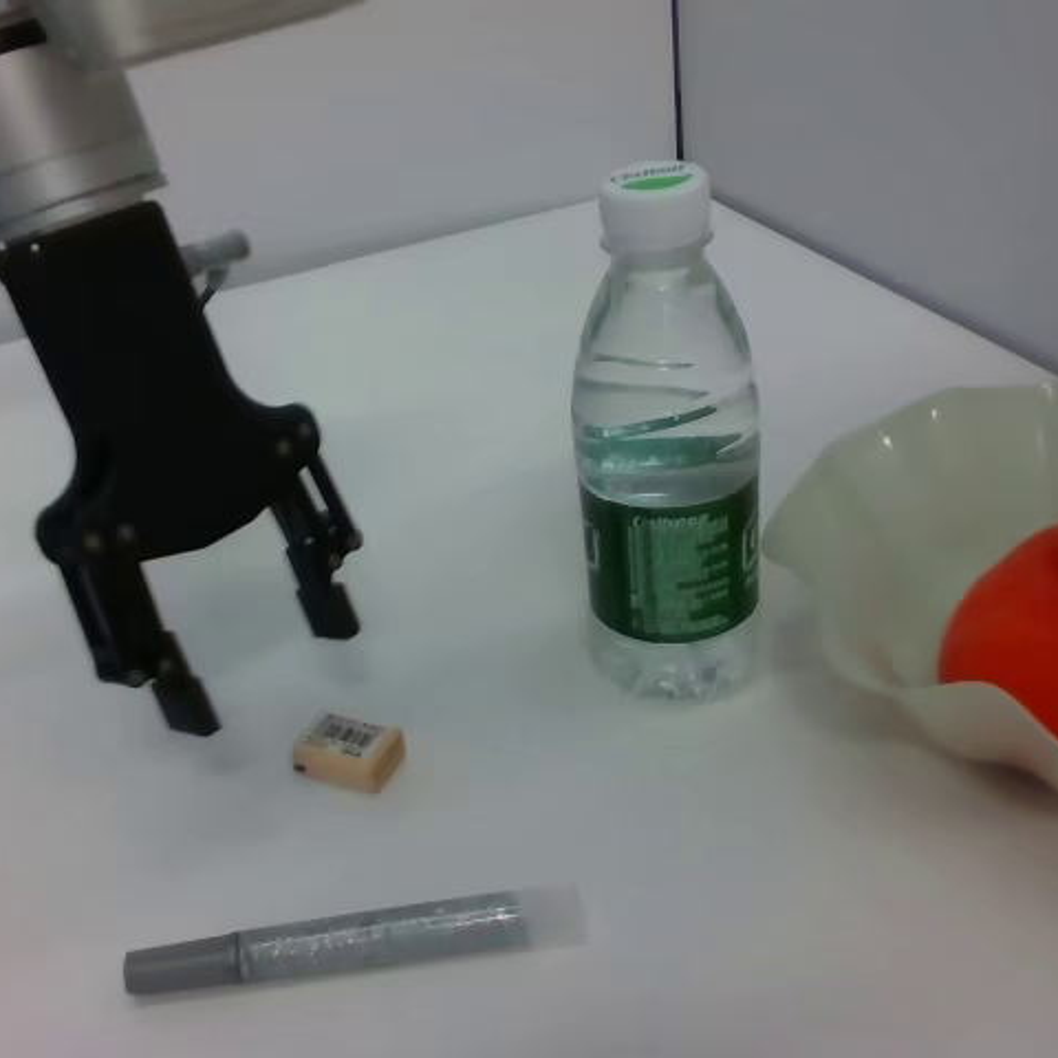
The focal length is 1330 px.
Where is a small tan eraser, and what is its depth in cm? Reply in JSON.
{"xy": [349, 752], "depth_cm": 44.2}
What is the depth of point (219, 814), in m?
0.44
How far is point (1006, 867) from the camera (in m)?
0.39
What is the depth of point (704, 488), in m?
0.42
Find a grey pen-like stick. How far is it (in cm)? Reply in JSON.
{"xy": [355, 937], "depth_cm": 38.0}
